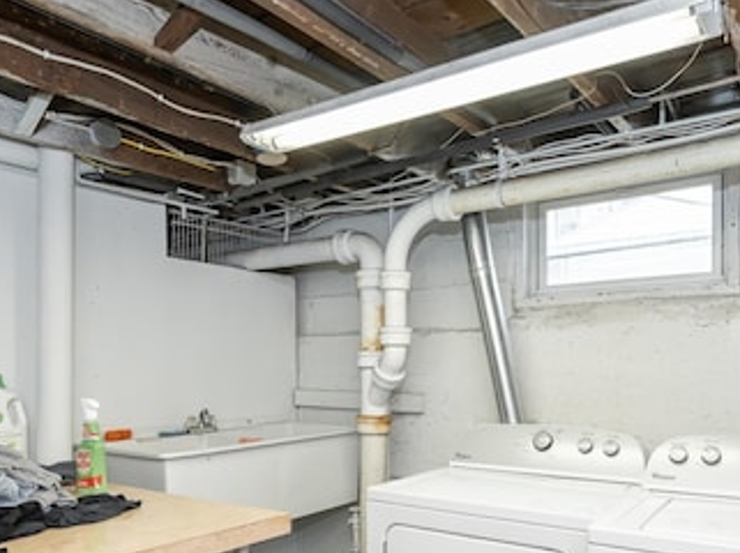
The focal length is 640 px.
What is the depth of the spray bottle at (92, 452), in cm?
193.3
